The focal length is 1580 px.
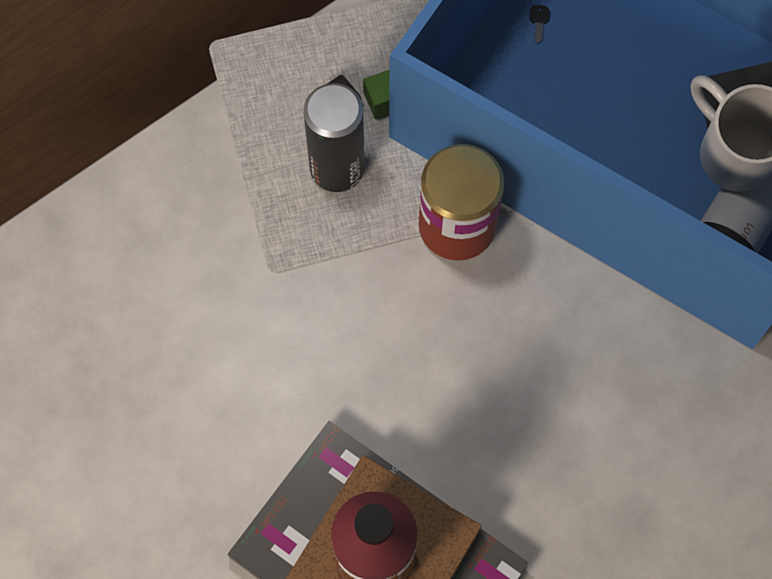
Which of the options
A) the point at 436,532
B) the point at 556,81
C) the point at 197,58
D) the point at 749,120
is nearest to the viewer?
the point at 436,532

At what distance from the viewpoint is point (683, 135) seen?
153.2 cm

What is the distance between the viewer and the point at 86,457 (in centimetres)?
143.2

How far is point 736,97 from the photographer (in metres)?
1.385

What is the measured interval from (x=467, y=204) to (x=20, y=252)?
1.418 ft

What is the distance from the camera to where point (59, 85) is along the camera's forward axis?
6.915ft

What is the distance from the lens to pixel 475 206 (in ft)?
4.566

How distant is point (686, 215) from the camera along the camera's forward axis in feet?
4.347

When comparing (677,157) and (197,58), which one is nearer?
(677,157)

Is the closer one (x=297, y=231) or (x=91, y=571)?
(x=91, y=571)

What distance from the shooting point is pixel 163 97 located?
233.1cm

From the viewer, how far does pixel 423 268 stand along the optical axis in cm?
149.2

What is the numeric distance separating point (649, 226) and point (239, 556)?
18.05 inches

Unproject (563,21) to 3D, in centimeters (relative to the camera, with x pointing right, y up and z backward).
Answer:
(17.7, 26.7, -157.3)

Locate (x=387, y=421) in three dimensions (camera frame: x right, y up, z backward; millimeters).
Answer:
(2, -121, -1443)

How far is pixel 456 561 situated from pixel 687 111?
0.503m

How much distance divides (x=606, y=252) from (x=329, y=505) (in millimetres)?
348
